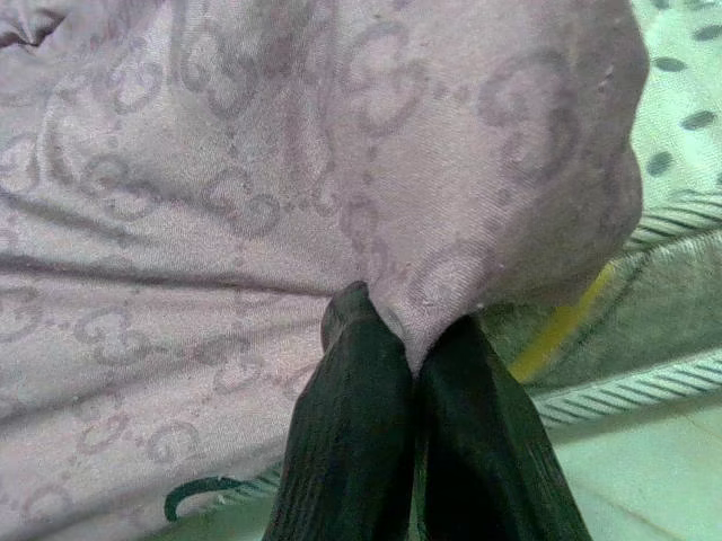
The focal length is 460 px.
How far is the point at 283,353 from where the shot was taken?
116 mm

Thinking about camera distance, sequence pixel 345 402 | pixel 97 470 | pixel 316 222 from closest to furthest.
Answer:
pixel 345 402, pixel 316 222, pixel 97 470

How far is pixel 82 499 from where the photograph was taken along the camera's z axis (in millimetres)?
131

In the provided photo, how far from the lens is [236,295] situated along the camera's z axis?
0.397ft

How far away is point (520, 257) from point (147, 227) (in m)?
0.092

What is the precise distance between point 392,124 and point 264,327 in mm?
66

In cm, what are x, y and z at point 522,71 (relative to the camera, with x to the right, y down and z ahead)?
(2.2, -2.7, 6.3)

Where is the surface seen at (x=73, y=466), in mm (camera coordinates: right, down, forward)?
(-81, 56, 130)

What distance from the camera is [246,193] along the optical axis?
112 mm

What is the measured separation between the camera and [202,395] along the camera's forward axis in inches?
4.84

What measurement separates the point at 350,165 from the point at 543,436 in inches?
2.17

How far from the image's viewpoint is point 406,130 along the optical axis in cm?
7.2

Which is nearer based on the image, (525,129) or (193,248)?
(525,129)

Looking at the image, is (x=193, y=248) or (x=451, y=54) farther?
(x=193, y=248)

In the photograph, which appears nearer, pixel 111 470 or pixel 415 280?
pixel 415 280

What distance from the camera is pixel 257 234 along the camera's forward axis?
113 mm

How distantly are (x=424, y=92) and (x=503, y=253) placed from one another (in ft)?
0.090

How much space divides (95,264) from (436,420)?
0.102 m

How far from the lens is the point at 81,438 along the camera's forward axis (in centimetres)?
12.9

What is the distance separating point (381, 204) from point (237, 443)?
8.0 centimetres

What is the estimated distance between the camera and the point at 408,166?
7.2cm

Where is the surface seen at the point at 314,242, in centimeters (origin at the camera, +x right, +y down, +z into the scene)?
(-1.1, -0.6, 11.0)

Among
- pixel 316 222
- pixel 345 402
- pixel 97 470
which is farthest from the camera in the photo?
pixel 97 470
